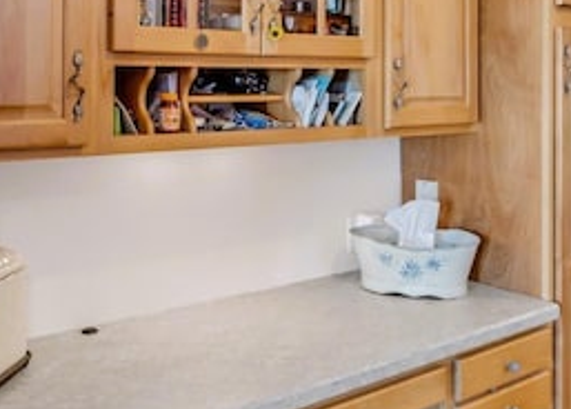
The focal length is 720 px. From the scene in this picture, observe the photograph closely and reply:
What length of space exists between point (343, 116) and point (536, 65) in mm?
620

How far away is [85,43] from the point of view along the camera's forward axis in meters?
1.40

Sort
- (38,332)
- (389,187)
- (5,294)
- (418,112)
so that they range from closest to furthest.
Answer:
(5,294) → (38,332) → (418,112) → (389,187)

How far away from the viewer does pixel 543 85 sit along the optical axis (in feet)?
7.10

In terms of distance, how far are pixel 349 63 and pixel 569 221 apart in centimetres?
85

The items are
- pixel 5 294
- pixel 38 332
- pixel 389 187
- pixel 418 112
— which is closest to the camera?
pixel 5 294

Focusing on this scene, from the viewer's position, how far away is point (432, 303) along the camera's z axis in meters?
2.19

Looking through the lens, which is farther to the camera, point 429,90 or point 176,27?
point 429,90

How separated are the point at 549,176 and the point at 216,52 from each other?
3.65 ft

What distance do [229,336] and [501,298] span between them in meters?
0.87

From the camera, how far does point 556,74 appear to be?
217cm

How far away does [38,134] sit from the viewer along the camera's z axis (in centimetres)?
135

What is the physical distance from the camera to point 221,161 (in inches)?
79.9

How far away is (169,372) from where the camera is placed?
160 cm

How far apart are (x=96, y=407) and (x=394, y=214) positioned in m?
1.21

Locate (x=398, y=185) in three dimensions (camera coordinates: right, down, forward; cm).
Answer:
(37, -7, 257)

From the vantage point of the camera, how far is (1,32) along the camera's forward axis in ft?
4.19

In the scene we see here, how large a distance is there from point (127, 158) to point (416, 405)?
927mm

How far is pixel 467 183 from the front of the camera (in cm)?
240

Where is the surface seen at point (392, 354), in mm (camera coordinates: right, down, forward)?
(235, 342, 1793)

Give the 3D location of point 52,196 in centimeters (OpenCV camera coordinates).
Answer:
(-57, -2, 169)

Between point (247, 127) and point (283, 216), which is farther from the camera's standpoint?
point (283, 216)
